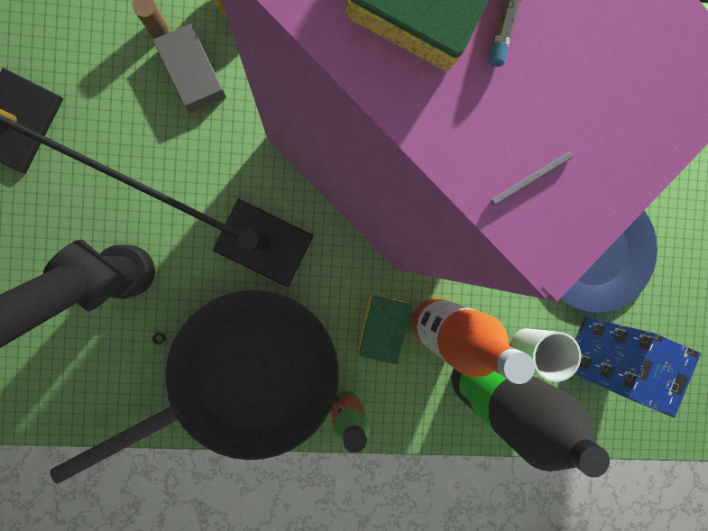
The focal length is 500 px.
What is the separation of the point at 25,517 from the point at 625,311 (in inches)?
73.67

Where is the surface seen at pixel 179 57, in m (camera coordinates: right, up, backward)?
(-0.239, 0.287, -0.685)

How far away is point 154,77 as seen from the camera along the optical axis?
2.348 feet

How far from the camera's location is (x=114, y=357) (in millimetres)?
721

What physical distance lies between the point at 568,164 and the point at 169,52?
0.595 meters

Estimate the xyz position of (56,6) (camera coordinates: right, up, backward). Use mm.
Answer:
(-419, 364, -700)

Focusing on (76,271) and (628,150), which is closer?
(628,150)

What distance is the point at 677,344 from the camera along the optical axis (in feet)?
2.074

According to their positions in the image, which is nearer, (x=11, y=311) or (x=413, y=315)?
(x=11, y=311)

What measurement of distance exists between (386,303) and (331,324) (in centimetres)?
9.1

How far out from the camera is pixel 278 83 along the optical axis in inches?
15.13

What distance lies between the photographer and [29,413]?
2.334 feet

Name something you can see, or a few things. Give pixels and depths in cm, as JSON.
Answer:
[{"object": "bottle", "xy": [535, 422], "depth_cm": 52.2}, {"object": "box", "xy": [636, 364], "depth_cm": 63.9}, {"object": "cup", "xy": [550, 352], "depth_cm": 75.1}]

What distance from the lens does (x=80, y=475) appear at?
1631 millimetres

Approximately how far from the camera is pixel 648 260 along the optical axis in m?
0.783

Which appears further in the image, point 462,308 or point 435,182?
point 462,308

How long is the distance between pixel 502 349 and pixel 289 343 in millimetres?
351

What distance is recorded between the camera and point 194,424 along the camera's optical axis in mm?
702
